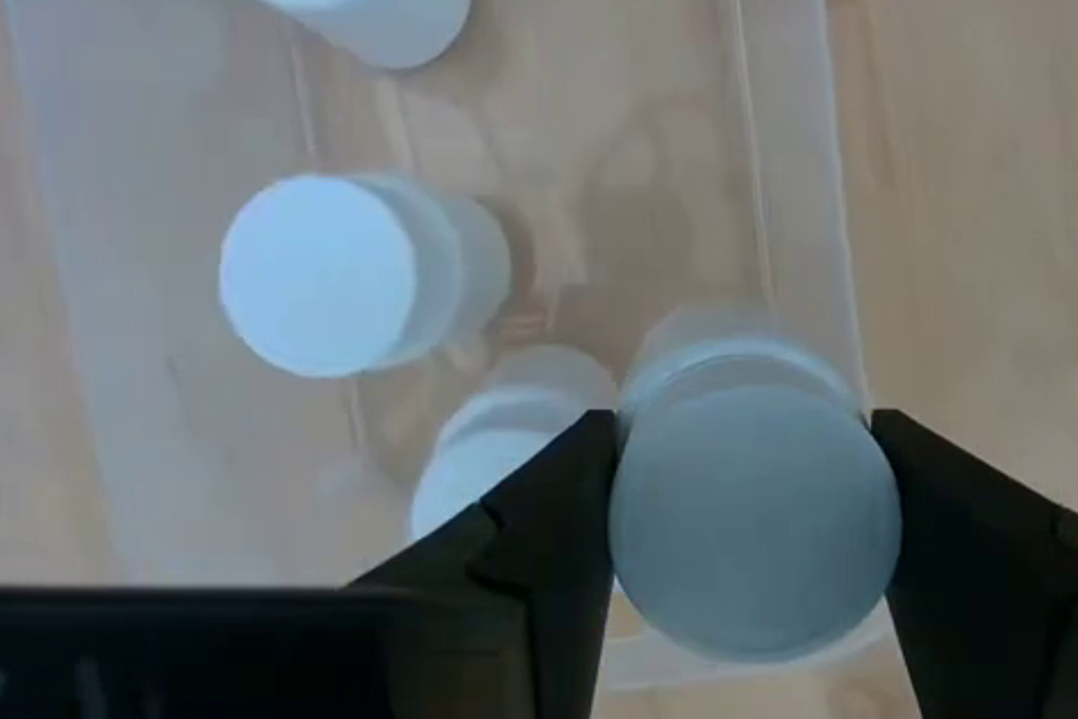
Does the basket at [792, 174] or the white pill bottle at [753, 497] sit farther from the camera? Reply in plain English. The basket is the farther one.
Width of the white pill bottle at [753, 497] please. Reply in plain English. I'd say 3.4 cm.
